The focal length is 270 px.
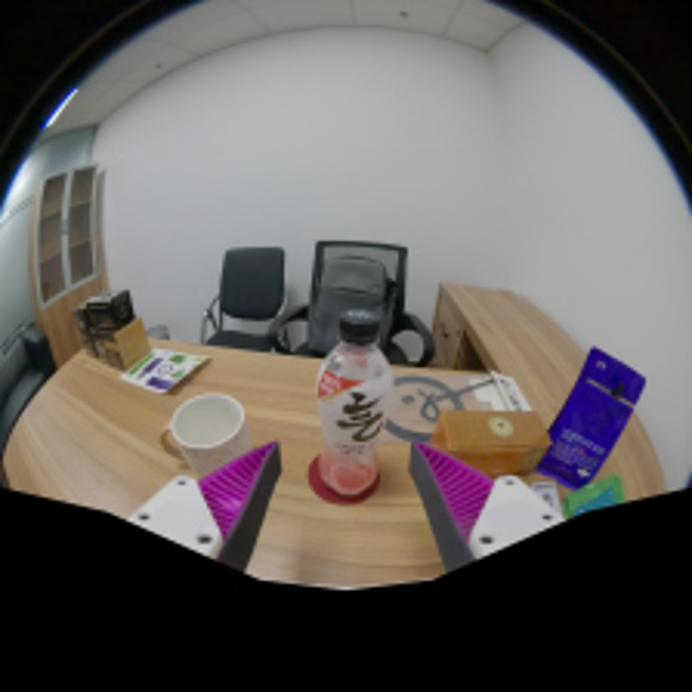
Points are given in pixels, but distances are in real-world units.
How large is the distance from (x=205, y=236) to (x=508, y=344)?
1.783 metres

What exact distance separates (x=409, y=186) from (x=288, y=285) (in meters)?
0.938

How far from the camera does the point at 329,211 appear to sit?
1.407 m

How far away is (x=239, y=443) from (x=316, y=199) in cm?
146.1

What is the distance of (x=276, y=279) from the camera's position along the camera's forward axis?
1.333m

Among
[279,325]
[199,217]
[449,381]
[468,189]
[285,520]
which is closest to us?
[285,520]

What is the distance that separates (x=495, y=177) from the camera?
117.8cm

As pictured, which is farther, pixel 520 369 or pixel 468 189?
pixel 468 189

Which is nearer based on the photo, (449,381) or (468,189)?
(449,381)

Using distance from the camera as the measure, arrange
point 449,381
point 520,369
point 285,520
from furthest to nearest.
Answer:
1. point 520,369
2. point 449,381
3. point 285,520

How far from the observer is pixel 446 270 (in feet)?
4.872

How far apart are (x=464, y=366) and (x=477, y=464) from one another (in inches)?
26.74

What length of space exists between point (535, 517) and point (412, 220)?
1555mm

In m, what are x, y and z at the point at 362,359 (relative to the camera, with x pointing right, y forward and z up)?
(0.013, 0.208, -0.011)

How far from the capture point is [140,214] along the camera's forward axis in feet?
4.693

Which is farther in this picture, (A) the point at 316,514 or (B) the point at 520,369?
(B) the point at 520,369

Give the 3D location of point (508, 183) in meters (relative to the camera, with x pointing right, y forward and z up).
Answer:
(0.955, 1.155, 0.952)

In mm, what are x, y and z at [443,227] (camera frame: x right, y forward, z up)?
(555, 1374, 676)

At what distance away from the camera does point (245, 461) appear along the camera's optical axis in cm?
12.4

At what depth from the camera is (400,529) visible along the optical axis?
24.1 centimetres

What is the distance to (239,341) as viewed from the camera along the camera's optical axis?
1.330m

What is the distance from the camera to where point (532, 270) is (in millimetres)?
1034
